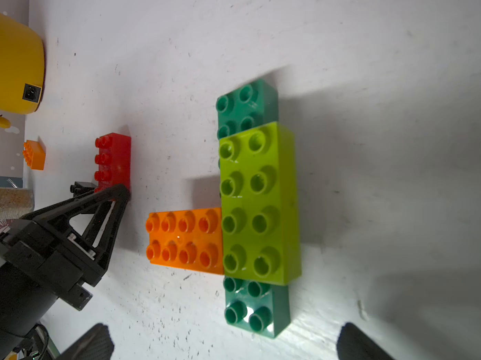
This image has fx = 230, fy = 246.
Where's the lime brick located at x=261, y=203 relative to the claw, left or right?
right
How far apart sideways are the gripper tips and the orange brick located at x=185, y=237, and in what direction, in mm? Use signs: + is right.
-24
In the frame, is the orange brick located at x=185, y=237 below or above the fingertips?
above
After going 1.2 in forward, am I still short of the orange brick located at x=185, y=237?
yes
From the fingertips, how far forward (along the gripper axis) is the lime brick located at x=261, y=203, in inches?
1.2
